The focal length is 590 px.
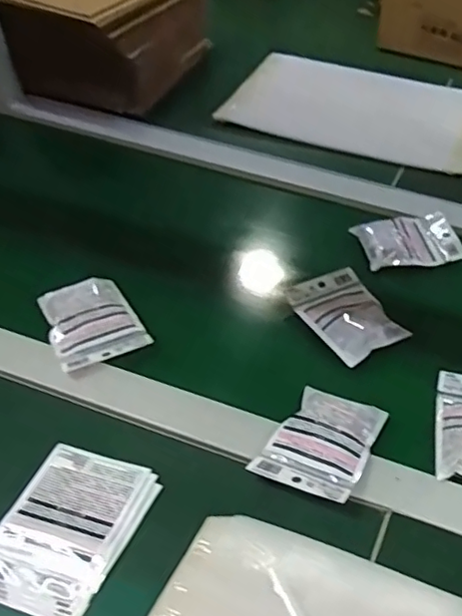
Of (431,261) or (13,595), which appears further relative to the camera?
(431,261)

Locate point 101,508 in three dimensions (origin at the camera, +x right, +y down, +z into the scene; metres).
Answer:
(-0.115, 0.184, 0.532)

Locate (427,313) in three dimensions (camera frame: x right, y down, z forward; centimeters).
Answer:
(26.9, 0.9, 78.1)

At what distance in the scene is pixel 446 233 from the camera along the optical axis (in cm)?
76.8

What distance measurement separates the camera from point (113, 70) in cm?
97.1

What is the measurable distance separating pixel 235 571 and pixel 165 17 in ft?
2.817

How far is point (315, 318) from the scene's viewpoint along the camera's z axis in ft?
2.231

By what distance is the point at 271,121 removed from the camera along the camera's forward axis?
111.4cm

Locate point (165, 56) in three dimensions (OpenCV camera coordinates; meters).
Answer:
(-0.094, -0.389, 1.042)

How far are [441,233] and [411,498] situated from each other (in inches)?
15.54

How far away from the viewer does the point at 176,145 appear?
1103 millimetres

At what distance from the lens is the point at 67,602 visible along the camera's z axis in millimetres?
465

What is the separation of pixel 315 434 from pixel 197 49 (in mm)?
803

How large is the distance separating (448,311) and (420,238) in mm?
105

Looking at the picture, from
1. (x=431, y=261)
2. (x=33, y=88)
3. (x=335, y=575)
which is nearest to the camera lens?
(x=335, y=575)

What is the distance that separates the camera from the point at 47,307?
0.705 meters

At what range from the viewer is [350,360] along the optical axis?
0.628 metres

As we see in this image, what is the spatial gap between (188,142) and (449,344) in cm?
59.1

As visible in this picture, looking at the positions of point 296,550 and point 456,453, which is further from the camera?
point 456,453

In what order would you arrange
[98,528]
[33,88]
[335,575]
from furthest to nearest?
[33,88] → [98,528] → [335,575]

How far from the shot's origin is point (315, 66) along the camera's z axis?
1.133 m

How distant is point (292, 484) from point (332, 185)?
77.8 centimetres
